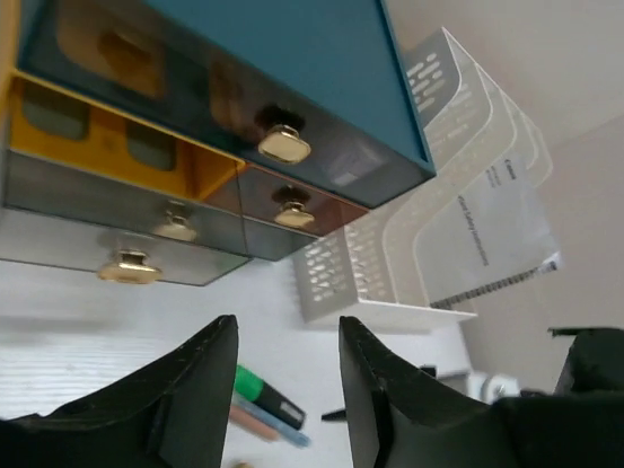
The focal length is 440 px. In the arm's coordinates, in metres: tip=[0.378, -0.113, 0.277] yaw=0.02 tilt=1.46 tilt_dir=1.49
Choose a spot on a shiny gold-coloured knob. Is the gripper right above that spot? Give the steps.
Shiny gold-coloured knob: pixel (126, 267)
Going straight down, the gripper lands at: (35, 436)
Offset right in the image: about -0.008 m, ignoring height (the point only appears right of the landing spot because of the viewpoint)
Offset up in the image: about 0.080 m
Image right, in the arm's axes = (cos(yaw), sin(yaw)) = (cos(0.02), sin(0.02)) = (1.000, 0.020)
Image up, in the arm's axes = (-sin(yaw), cos(yaw)) = (-0.020, 1.000)
Move = offset right * image right + offset up * image up = -0.008 * (1.000, 0.020) + 0.080 * (-0.020, 1.000) = (-0.010, 0.080) m
Goal = tip + move = (0.378, -0.113) + (-0.010, 0.080) = (0.368, -0.033) m
Length of the move = sqrt((-0.010)^2 + 0.080^2) = 0.081 m
Lined up (within 0.02 m)? 0.081 >= 0.02, so no
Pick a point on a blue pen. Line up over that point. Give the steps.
Blue pen: pixel (292, 434)
Going straight down, the gripper lands at: (35, 436)
Offset right in the image: about 0.247 m
Offset up in the image: about 0.033 m
Image right, in the arm's axes = (cos(yaw), sin(yaw)) = (cos(0.02), sin(0.02)) = (1.000, 0.020)
Image up, in the arm's axes = (-sin(yaw), cos(yaw)) = (-0.020, 1.000)
Move = offset right * image right + offset up * image up = 0.247 * (1.000, 0.020) + 0.033 * (-0.020, 1.000) = (0.246, 0.038) m
Goal = tip + move = (0.378, -0.113) + (0.246, 0.038) = (0.624, -0.075) m
Length of the move = sqrt(0.246^2 + 0.038^2) = 0.249 m
Lined up before moving (within 0.02 m)? 0.249 >= 0.02, so no
